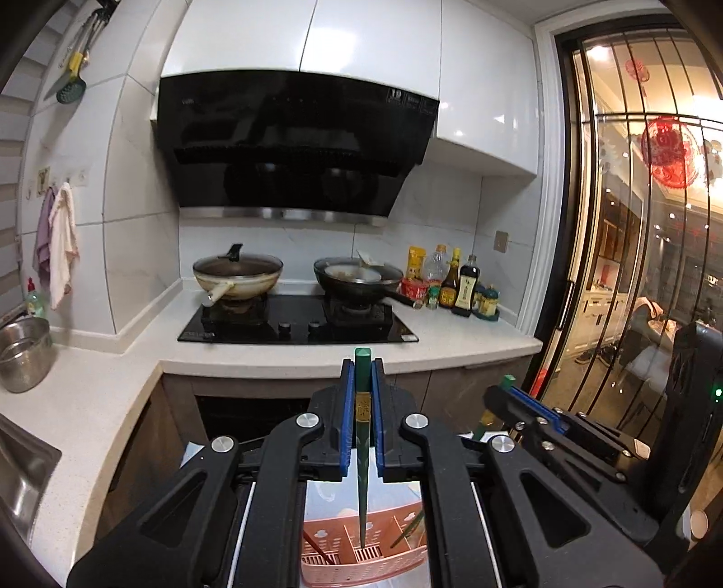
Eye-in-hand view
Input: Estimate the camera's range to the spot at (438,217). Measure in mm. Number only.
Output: 1296
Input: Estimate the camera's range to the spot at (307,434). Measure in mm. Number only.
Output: 71
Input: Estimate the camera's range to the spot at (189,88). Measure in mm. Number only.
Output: 525
